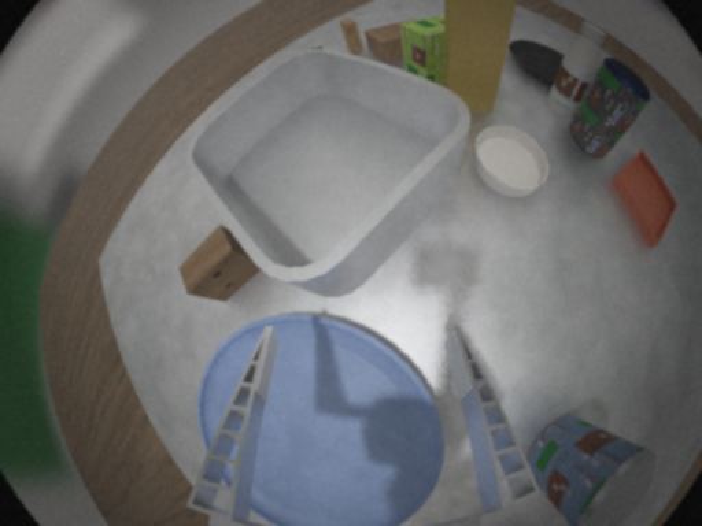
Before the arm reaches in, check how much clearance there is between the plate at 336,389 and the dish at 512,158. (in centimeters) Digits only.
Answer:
17.7
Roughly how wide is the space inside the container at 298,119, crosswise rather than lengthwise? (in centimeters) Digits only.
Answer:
18.9
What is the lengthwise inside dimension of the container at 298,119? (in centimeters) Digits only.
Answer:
22.1
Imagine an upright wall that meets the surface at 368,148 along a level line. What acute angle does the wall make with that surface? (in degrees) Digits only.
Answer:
90
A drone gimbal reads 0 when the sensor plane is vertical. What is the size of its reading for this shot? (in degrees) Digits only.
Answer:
71
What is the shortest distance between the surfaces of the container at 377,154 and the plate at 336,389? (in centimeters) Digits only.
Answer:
1.8
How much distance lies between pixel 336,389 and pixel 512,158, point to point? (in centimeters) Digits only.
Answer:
28.7
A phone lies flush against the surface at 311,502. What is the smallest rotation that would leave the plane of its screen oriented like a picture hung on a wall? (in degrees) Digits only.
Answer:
90
